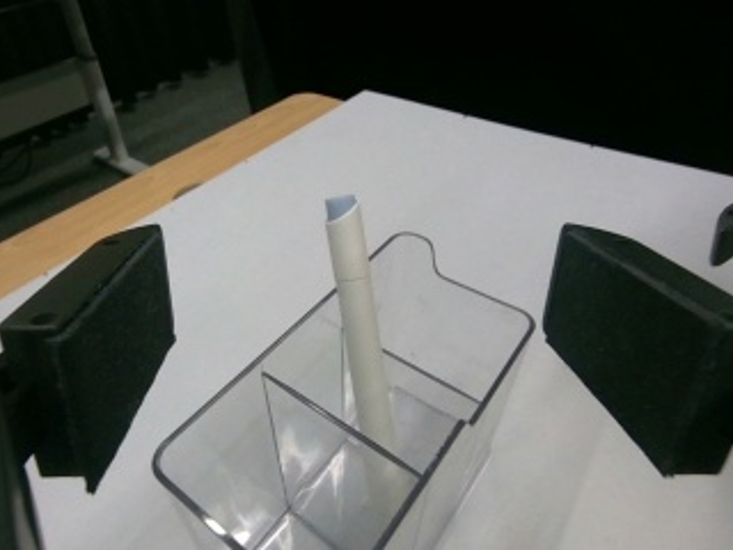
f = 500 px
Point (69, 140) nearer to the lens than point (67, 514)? No
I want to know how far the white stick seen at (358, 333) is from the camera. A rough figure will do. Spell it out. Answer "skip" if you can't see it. One hundred eighty-one millimetres
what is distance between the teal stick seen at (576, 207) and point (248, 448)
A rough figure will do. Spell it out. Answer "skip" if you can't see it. skip
